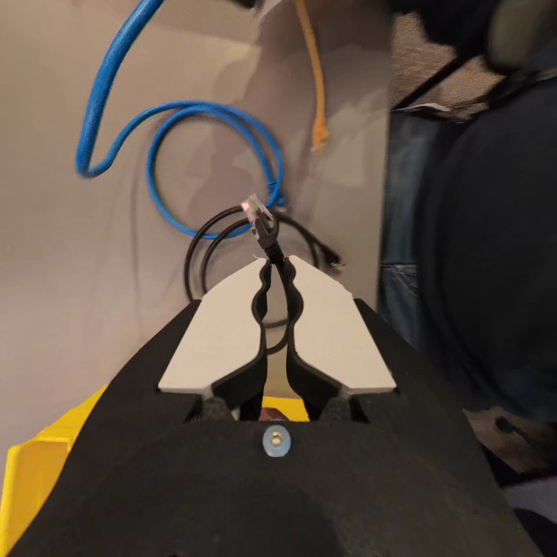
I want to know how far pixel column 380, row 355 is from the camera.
71 millimeters
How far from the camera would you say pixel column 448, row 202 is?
270 millimeters
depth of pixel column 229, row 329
80 millimeters
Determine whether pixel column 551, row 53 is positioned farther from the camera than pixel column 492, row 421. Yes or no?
no
